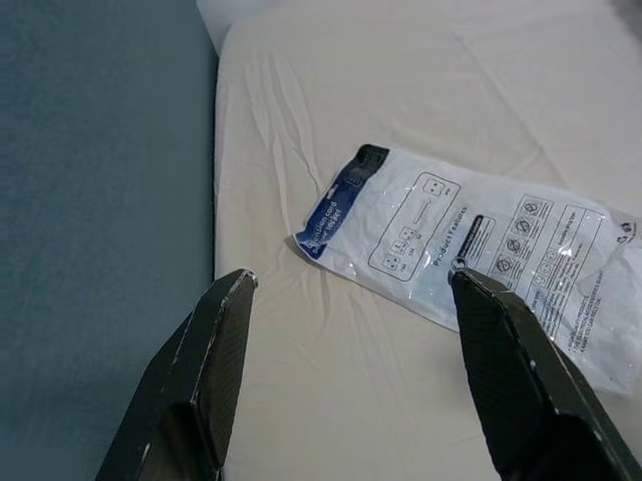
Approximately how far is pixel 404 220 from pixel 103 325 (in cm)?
29.7

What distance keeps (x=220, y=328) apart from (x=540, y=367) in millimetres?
59

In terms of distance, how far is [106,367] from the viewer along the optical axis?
26.9 centimetres

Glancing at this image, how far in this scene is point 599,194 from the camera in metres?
0.403

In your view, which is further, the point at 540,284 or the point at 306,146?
the point at 306,146

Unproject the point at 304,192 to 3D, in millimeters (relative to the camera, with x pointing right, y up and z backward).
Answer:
(-23, 56, -496)

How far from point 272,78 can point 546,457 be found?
0.633 meters

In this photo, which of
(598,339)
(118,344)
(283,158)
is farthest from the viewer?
(283,158)

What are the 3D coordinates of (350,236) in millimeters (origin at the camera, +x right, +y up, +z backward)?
(29, 3, -444)

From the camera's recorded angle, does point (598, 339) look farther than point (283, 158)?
No

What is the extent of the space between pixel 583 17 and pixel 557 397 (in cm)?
64.4

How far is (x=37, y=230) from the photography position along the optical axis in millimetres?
226

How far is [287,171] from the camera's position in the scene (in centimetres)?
51.8

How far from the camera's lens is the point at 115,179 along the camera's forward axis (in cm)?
31.6

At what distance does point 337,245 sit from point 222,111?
0.990ft

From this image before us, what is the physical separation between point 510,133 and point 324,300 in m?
0.285

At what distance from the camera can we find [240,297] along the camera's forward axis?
96 mm

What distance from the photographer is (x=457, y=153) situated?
47.1 centimetres

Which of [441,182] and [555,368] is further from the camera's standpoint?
[441,182]

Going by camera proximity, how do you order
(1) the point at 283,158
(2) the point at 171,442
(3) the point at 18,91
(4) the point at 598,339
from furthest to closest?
(1) the point at 283,158 > (4) the point at 598,339 > (3) the point at 18,91 > (2) the point at 171,442

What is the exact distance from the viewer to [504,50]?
21.35 inches

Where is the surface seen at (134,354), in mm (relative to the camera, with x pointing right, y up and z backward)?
(-139, -85, -303)

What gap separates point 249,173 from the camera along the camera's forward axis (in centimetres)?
53.0
